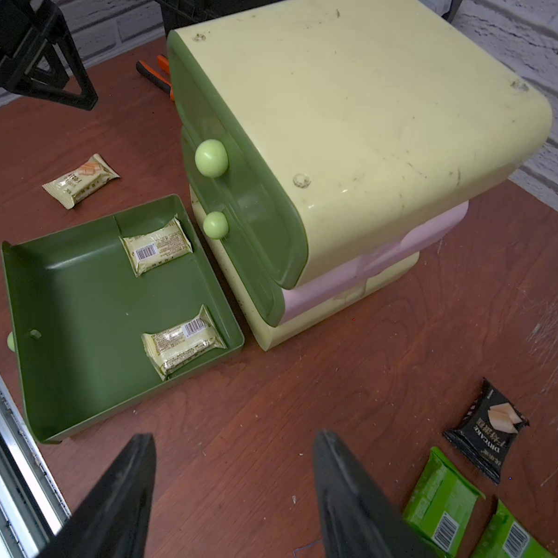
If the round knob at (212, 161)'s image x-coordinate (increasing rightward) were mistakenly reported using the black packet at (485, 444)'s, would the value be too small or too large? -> Too large
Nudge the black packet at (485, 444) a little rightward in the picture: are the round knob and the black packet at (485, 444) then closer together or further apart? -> Further apart
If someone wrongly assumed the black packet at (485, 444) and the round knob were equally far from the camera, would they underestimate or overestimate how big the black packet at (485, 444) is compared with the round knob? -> Underestimate
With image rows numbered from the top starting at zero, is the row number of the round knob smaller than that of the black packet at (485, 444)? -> Yes
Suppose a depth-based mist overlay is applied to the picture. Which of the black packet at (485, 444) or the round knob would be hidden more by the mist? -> The black packet
